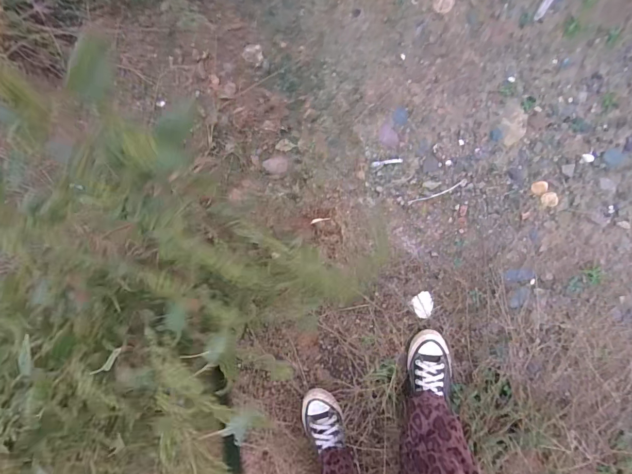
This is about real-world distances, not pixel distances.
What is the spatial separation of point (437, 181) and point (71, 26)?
91.0 centimetres

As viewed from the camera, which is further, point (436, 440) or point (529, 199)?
point (529, 199)

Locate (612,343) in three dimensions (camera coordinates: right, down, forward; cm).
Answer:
(60.8, 21.8, 76.7)

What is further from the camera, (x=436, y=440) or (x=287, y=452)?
(x=287, y=452)

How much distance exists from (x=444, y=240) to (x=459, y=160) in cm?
17.5

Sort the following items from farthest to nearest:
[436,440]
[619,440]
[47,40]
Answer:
1. [47,40]
2. [619,440]
3. [436,440]

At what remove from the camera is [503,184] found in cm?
79.5

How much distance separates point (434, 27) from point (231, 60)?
45.4cm

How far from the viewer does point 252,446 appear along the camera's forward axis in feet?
2.840

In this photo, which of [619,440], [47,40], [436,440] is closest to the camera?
[436,440]

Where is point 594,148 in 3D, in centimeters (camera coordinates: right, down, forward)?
(57.4, -18.2, 77.0)

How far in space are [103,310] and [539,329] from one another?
2.709ft

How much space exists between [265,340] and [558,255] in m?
0.667

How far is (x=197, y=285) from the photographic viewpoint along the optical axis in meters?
0.547

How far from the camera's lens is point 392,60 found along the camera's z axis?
83.0cm

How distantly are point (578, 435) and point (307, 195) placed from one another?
0.731 metres

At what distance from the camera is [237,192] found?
2.827 feet

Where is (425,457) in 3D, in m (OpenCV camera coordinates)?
(0.182, 0.365, 0.620)

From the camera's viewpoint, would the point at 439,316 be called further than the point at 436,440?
Yes

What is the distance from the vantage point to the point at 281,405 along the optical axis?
870 millimetres

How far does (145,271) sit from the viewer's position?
1.571 ft

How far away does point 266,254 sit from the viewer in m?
0.509

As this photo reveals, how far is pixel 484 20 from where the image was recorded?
79.4 cm
